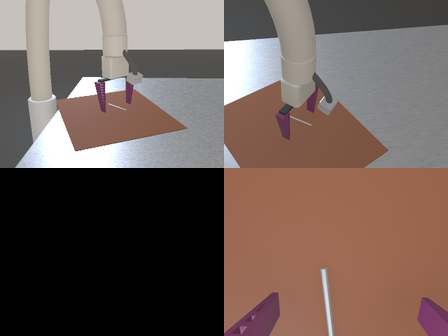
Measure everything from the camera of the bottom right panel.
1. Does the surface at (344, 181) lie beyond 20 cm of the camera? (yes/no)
No
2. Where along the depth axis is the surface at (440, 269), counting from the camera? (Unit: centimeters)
10.8 cm
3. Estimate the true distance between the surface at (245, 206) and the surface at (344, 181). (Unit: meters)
0.065 m
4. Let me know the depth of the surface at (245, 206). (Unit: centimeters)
9.6 cm
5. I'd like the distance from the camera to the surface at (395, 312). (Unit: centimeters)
11.7 cm
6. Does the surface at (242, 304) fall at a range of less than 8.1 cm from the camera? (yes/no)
No
